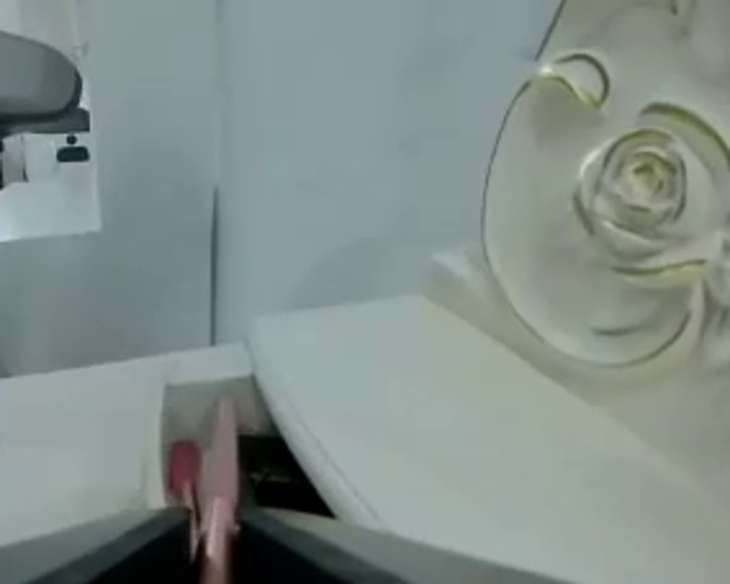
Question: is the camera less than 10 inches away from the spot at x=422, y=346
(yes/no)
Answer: Yes.

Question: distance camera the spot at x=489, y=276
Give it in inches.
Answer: 8.5 inches.

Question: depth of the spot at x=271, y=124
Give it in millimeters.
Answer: 520 millimeters.

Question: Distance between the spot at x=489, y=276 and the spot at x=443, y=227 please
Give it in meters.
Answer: 0.106 meters.

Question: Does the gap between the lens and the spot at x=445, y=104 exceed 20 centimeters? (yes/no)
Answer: Yes.

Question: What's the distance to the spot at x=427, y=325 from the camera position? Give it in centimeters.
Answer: 22.8 centimeters.

